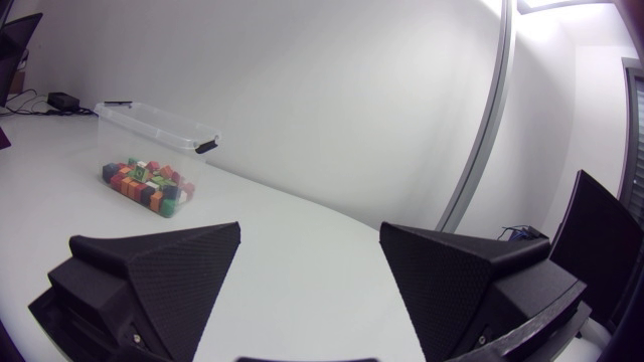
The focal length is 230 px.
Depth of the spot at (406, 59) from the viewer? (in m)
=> 0.738 m
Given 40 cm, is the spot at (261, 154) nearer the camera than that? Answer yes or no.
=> no
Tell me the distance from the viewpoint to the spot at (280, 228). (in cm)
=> 55.7 cm
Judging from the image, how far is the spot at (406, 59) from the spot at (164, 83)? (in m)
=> 0.928 m
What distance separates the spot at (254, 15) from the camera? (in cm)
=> 67.2 cm
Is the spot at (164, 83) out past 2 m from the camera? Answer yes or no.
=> no
